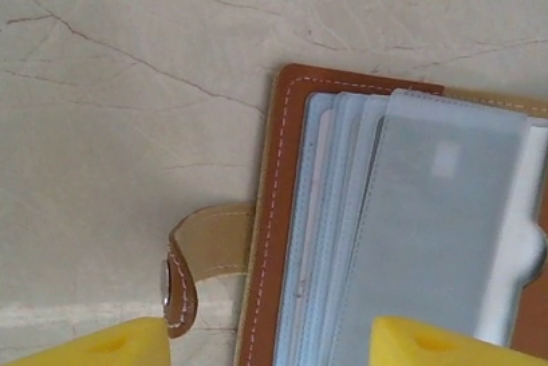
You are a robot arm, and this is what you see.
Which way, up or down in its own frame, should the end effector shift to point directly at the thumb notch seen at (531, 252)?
down
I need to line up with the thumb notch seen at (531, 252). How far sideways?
right 9 cm
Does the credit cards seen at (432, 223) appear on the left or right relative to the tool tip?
right
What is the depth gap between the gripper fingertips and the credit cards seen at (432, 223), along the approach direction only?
approx. 6 cm
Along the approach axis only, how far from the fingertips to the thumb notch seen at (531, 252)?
approx. 8 cm
